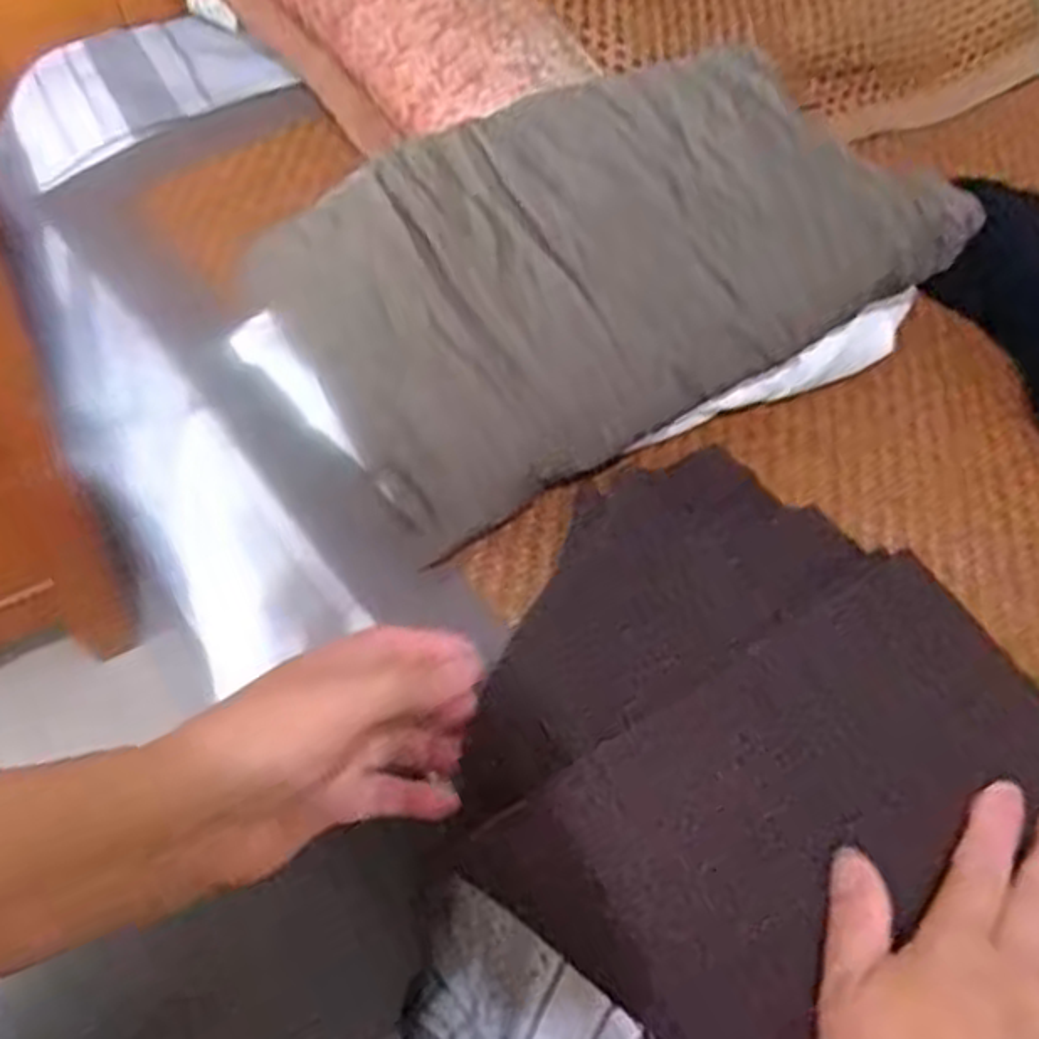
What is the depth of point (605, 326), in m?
0.476
